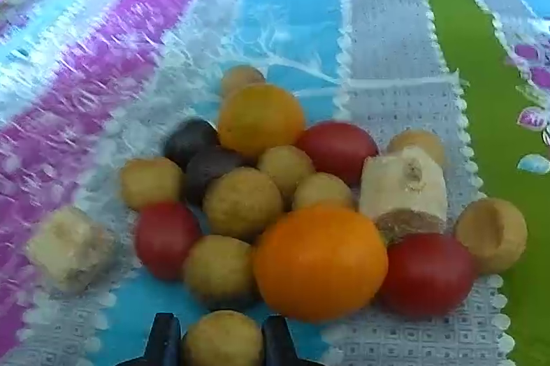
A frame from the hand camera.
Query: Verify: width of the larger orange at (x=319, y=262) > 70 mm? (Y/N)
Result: N.
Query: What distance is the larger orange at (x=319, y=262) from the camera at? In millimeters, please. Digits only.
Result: 112
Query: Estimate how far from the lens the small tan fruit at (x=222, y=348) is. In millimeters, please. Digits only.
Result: 105
